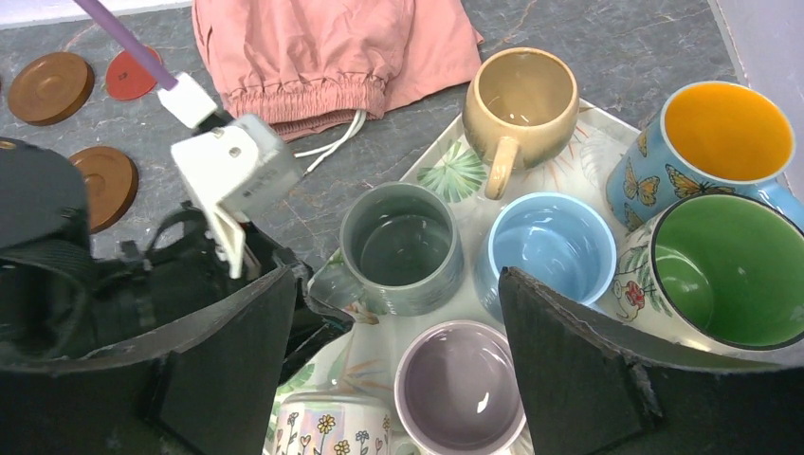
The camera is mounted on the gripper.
Which is closer to your fingertips, the leaf-patterned tray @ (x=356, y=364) or the flowered cup @ (x=330, y=424)? Answer in a sentence.
The answer is the flowered cup.
